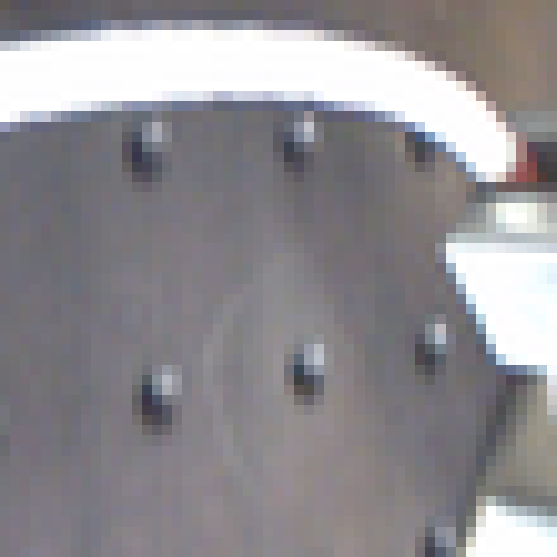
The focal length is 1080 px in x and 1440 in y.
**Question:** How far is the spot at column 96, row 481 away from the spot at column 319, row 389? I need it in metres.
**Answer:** Looks like 0.038 metres.

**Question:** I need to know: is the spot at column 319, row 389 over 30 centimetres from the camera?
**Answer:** Nope.

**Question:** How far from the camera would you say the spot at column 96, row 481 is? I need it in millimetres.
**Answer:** 138 millimetres or so.

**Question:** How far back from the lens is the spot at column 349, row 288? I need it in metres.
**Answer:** Roughly 0.163 metres.

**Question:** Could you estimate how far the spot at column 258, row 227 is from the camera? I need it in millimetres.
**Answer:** 153 millimetres or so.

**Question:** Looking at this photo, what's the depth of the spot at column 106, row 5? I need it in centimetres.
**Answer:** It's about 13.8 centimetres away.

